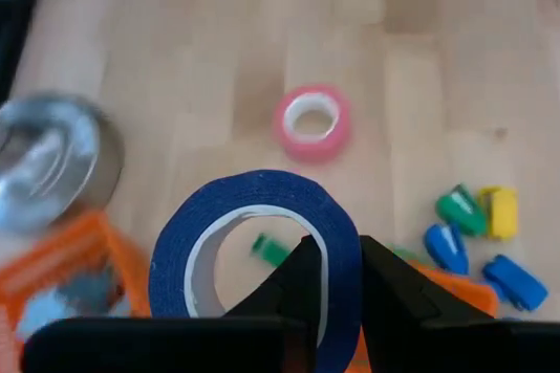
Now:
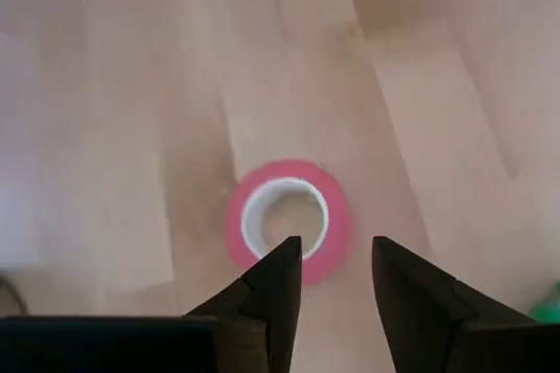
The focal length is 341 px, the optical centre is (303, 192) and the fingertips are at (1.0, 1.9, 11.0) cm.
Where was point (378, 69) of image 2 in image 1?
[388, 53]
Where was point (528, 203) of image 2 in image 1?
[450, 145]
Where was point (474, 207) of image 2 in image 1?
[421, 142]
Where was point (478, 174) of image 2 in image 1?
[428, 125]
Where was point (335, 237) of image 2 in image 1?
[339, 134]
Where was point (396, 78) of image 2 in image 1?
[398, 60]
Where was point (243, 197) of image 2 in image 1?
[287, 102]
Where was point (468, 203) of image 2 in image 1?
[418, 139]
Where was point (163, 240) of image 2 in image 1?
[227, 118]
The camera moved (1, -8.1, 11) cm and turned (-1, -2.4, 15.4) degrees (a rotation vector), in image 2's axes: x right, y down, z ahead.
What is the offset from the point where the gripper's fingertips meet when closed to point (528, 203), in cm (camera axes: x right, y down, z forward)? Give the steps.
In image 1: (450, 145)
Lens distortion: small
Corrected for the turn = (450, 145) rotated by (1, 2.4, -15.4) degrees = (449, 98)
Shift in y = 98 - 203 = -105 px
Pixels from centre = 98 - 192 = -94 px
Depth = (focal length · move down - pixels from centre · move ahead) / shift = (341 · (-8.1) - (-94) · 11) / (-105) = (-2762.1 - (-1034)) / (-105) = -1728.1 / (-105) = 16.5 cm
Right of the camera = (x - centre x) · depth / focal length = (528 - 303) · 16.5 / 341 = 10.9 cm
Down from the camera = (y - centre y) · depth / focal length = (203 - 192) · 16.5 / 341 = 0.5 cm
Offset = (right, down, depth) - fingertips = (10.9, 0.5, 16.5) - (1.0, 1.9, 11.0) = (9.9, -1.4, 5.5) cm
Between the fingers? no
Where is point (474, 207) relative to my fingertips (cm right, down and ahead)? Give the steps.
In image 1: (421, 142)
Lens distortion: small
Corrected for the turn = (421, 142) rotated by (1, 2.4, -15.4) degrees = (419, 103)
Shift in y = 103 - 207 = -104 px
Pixels from centre = 103 - 192 = -89 px
Depth = (focal length · move down - pixels from centre · move ahead) / shift = (341 · (-8.1) - (-89) · 11) / (-104) = (-2762.1 - (-979)) / (-104) = -1783.1 / (-104) = 17.1 cm
Right of the camera = (x - centre x) · depth / focal length = (474 - 303) · 17.1 / 341 = 8.6 cm
Down from the camera = (y - centre y) · depth / focal length = (207 - 192) · 17.1 / 341 = 0.8 cm
Offset = (right, down, depth) - fingertips = (8.6, 0.8, 17.1) - (1.0, 1.9, 11.0) = (7.6, -1.1, 6.1) cm
Between the fingers? no
